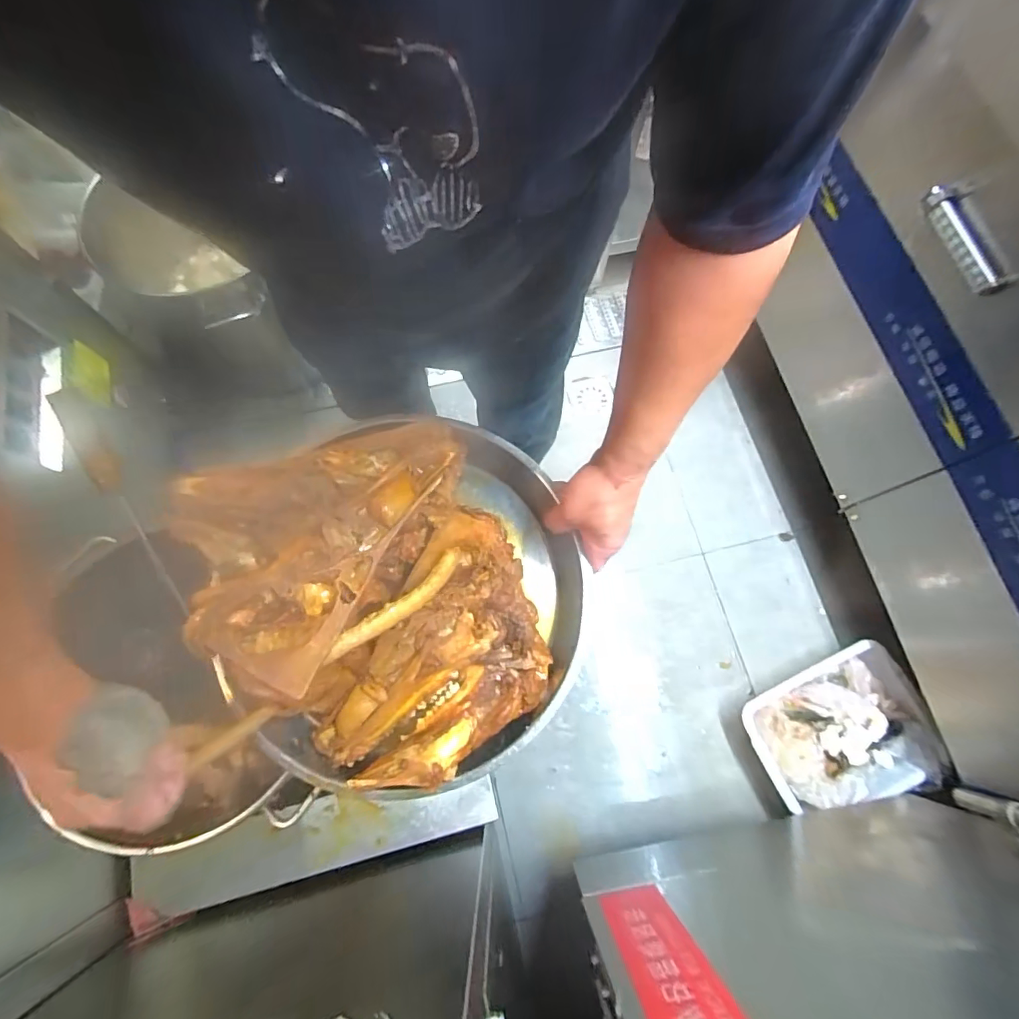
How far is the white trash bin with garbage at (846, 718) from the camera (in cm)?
96.0
